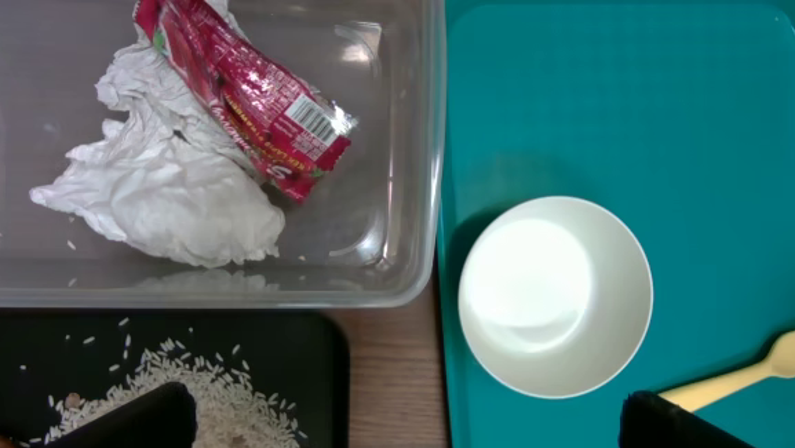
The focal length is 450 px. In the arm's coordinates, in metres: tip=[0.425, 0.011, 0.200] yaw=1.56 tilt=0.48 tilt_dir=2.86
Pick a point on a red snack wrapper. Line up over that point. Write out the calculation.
Red snack wrapper: pixel (290, 128)
Spot straight below the gripper: (366, 303)
Offset right in the image ≈ -0.046 m
Offset up in the image ≈ 0.106 m
Image right, in the arm's axes = (cos(yaw), sin(yaw)) = (cos(1.56), sin(1.56)) = (0.011, 1.000)
Image up, in the arm's axes = (-sin(yaw), cos(yaw)) = (-1.000, 0.011)
Move = offset right × image right + offset up × image up = -0.046 × (0.011, 1.000) + 0.106 × (-1.000, 0.011) = (-0.107, -0.045) m
Goal = tip + move = (0.425, 0.011) + (-0.107, -0.045) = (0.318, -0.034) m
Length of the move = √((-0.107)² + (-0.045)²) = 0.116 m
Already lined up (within 0.02 m)? 0.116 ≥ 0.02, so no
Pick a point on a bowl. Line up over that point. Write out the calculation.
Bowl: pixel (555, 277)
Spot straight below the gripper: (366, 303)
Offset right in the image ≈ 0.129 m
Offset up in the image ≈ 0.017 m
Image right, in the arm's axes = (cos(yaw), sin(yaw)) = (cos(1.56), sin(1.56)) = (0.011, 1.000)
Image up, in the arm's axes = (-sin(yaw), cos(yaw)) = (-1.000, 0.011)
Move = offset right × image right + offset up × image up = 0.129 × (0.011, 1.000) + 0.017 × (-1.000, 0.011) = (-0.016, 0.129) m
Goal = tip + move = (0.425, 0.011) + (-0.016, 0.129) = (0.409, 0.140) m
Length of the move = √((-0.016)² + 0.129²) = 0.130 m
Already lined up (within 0.02 m)? 0.130 ≥ 0.02, so no
